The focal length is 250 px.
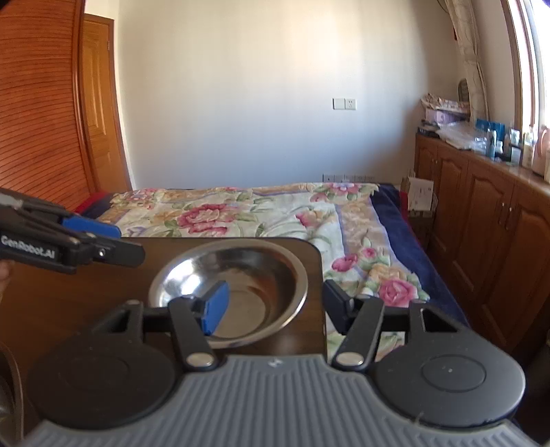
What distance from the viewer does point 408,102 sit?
1.581m

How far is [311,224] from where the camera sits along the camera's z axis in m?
0.921

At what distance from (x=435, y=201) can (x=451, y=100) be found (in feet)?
2.968

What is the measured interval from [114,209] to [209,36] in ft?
4.863

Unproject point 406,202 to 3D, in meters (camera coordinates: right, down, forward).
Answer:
(0.589, -0.108, 1.050)

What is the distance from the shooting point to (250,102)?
174.8cm

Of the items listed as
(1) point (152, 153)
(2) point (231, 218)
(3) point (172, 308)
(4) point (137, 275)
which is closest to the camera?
(3) point (172, 308)

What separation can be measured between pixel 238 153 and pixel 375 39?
1.420 m

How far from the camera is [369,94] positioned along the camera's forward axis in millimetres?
1611

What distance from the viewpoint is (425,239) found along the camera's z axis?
5.134ft

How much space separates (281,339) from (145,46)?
2411 mm

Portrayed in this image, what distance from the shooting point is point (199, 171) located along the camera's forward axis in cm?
203.6

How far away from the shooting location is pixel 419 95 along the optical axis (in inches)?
60.40

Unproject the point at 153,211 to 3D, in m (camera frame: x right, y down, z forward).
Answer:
(-0.594, -0.066, 1.116)

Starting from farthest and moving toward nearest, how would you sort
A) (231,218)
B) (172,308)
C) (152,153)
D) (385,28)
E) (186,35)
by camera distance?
(152,153), (186,35), (385,28), (231,218), (172,308)

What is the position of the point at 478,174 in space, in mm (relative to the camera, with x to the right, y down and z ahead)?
(992, -252, 935)

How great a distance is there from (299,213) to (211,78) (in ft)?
4.636

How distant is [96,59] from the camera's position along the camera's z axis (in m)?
1.362

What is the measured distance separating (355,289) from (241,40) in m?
1.867

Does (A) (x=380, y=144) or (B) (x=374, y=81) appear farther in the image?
(A) (x=380, y=144)

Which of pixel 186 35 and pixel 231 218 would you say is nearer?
pixel 231 218

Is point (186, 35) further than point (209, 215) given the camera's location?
Yes

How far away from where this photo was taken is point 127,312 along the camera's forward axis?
74 mm
